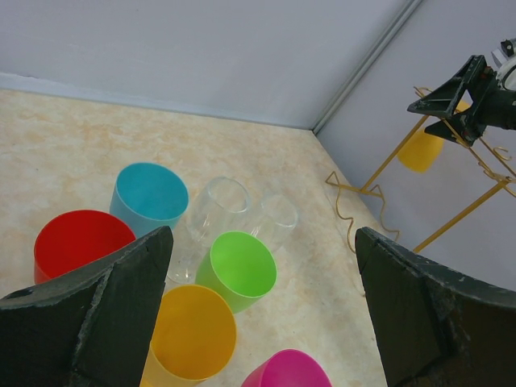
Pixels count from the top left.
**Question:** How far in front of the end effector tip, along its axis, is the green cup at <237, 268> in millimetres? Digits only.
**Answer:** 107

**Question:** How close are the fingertips to the blue cup at <149, 201>, distance-wise in millimetres? Digits only.
**Answer:** 298

**Question:** Does the end effector need a leftward or rightward shift to align with the green cup at <237, 268>?
**Answer:** left

**Question:** Say how far the tool tip is from the red cup at <79, 237>. Answer in millimetres. Digits only.
**Answer:** 241

**Question:** The distance from the gripper fingertips to the pink cup at <291, 368> is what in millimetres? Digits only.
**Answer:** 237

